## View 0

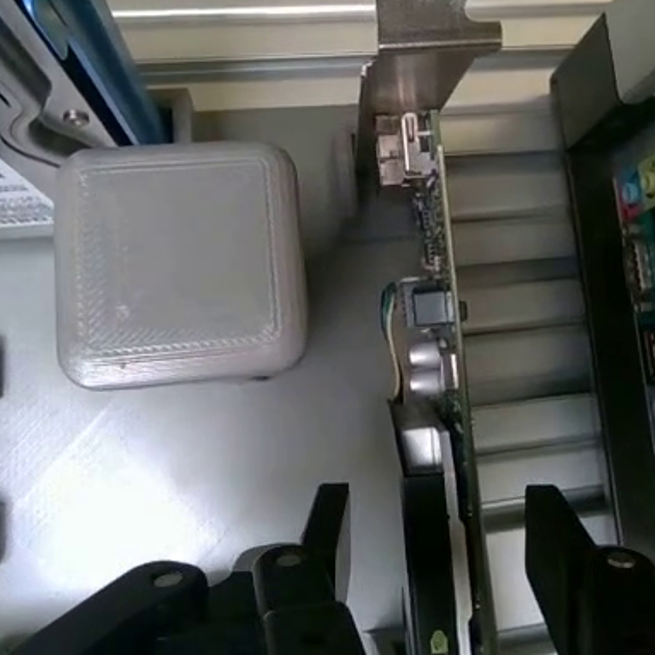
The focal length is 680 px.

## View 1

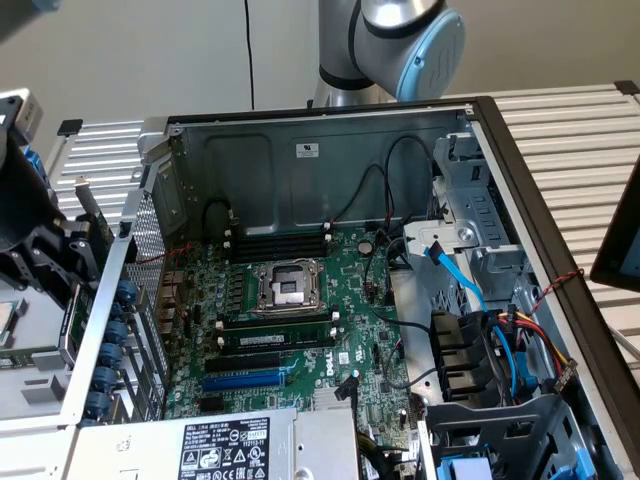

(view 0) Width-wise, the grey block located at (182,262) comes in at 2.8 cm.
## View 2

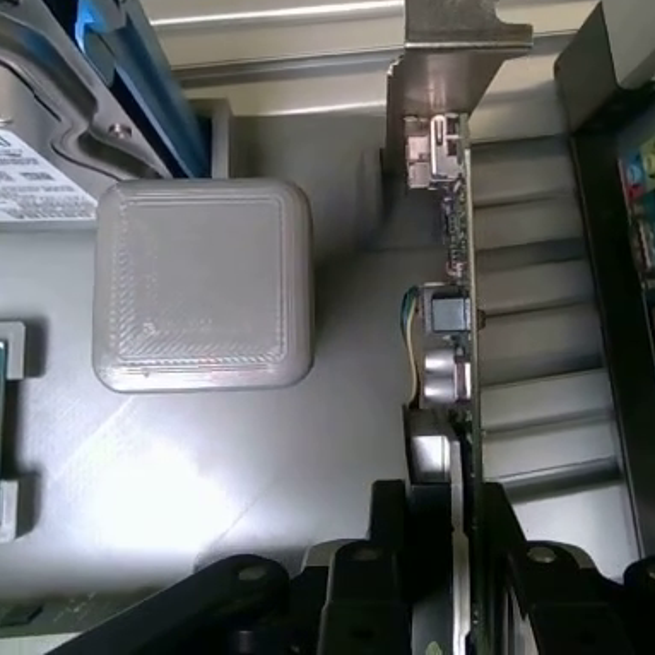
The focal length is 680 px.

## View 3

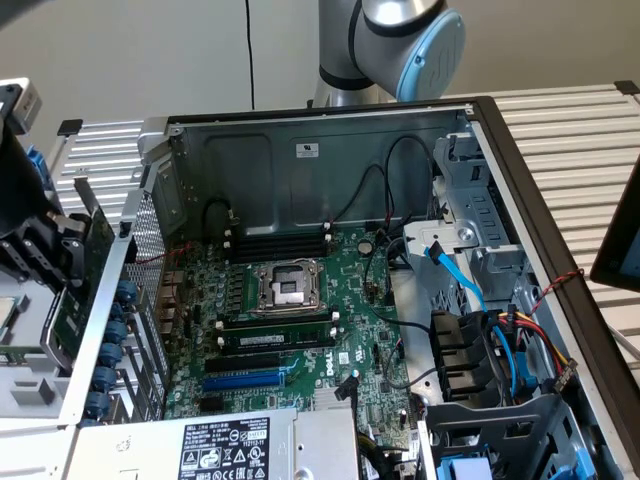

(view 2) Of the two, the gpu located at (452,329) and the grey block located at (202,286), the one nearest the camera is the grey block.
